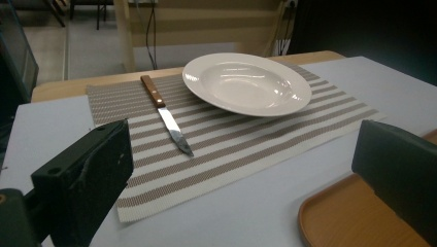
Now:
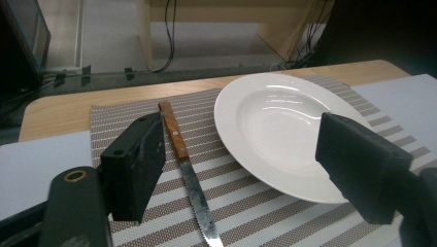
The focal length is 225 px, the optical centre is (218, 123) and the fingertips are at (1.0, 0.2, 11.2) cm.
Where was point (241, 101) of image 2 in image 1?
[205, 70]
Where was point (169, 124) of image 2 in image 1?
[149, 87]
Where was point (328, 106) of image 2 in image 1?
[274, 71]
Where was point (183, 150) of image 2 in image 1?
[160, 100]
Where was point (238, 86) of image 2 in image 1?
[201, 61]
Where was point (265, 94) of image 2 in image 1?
[224, 67]
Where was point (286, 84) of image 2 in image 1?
[241, 61]
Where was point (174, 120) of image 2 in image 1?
[153, 85]
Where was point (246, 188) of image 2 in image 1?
[210, 121]
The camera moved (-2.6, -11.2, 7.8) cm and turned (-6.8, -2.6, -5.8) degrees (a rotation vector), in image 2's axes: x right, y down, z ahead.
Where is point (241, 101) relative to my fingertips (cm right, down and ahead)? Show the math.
In image 1: (205, 70)
Lens distortion: small
With the camera's turn undone = (205, 70) rotated by (6.8, 2.6, 5.8) degrees = (222, 40)
Shift in y = 40 − 101 = -61 px
Pixels from centre = 40 − 123 = -83 px
Depth = (focal length × move down − pixels from centre × move ahead) / shift = (225 × (-11.2) − (-83) × 7.8) / (-61) = (-2520 − (-647.4)) / (-61) = -1872.6 / (-61) = 30.7 cm
Right of the camera = (x − centre x) × depth / focal length = (241 − 218) × 30.7 / 225 = 3.1 cm
Down from the camera = (y − centre y) × depth / focal length = (101 − 123) × 30.7 / 225 = -3.0 cm
From the fingertips = (right, down, depth) − fingertips = (3.1, -3.0, 30.7) − (1.0, 0.2, 11.2) = (2.1, -3.2, 19.5) cm
Between the fingers? no
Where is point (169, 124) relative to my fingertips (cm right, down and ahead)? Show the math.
In image 1: (149, 87)
Lens distortion: small
With the camera's turn undone = (149, 87) rotated by (6.8, 2.6, 5.8) degrees = (164, 53)
Shift in y = 53 − 124 = -71 px
Pixels from centre = 53 − 123 = -70 px
Depth = (focal length × move down − pixels from centre × move ahead) / shift = (225 × (-11.2) − (-70) × 7.8) / (-71) = (-2520 − (-546)) / (-71) = -1974 / (-71) = 27.8 cm
Right of the camera = (x − centre x) × depth / focal length = (169 − 218) × 27.8 / 225 = -6.1 cm
Down from the camera = (y − centre y) × depth / focal length = (124 − 123) × 27.8 / 225 = 0.1 cm
From the fingertips = (right, down, depth) − fingertips = (-6.1, 0.1, 27.8) − (1.0, 0.2, 11.2) = (-7.1, -0.1, 16.6) cm
Between the fingers? no
